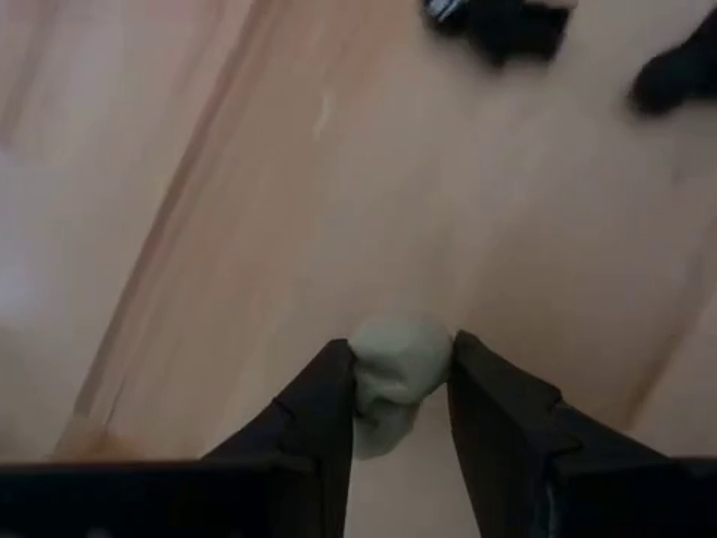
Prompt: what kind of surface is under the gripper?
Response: It looks like a light wood-grain surface with darker lines running diagonally across it.

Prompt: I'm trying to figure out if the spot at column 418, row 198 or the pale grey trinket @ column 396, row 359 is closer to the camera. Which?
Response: The pale grey trinket @ column 396, row 359.

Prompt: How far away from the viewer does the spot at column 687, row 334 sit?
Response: 11.0 cm.

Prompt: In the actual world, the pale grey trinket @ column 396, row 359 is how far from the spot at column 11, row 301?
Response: 13.7 cm.

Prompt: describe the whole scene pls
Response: Dark gripper fingers come up from the bottom edge with a small whitish, rounded object between their tips. Below is a pale wood-look surface, with a couple of black objects partly in view at the upper right. The image is dim and blurry, so fine details are hard to make out.

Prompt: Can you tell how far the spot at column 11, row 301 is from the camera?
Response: 15.9 cm.

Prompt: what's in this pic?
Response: A blurry wrist-cam view of two black gripper fingers with a small pale, lumpy object between their tips, above a light wooden surface.

